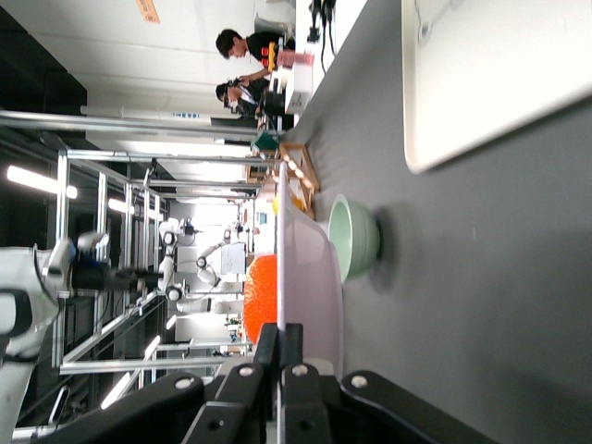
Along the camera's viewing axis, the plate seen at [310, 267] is 7 inches out.
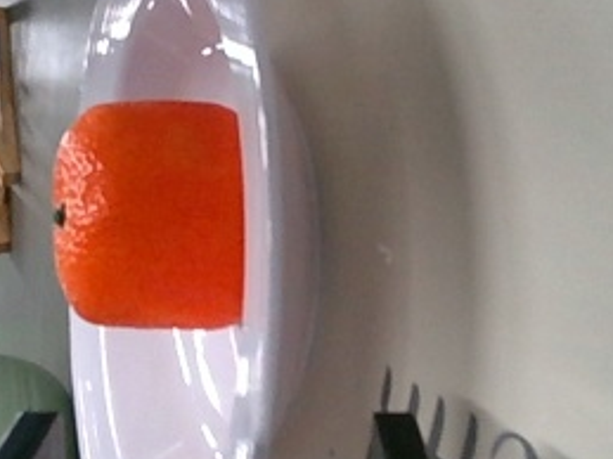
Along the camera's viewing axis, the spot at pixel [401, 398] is 8 inches out.
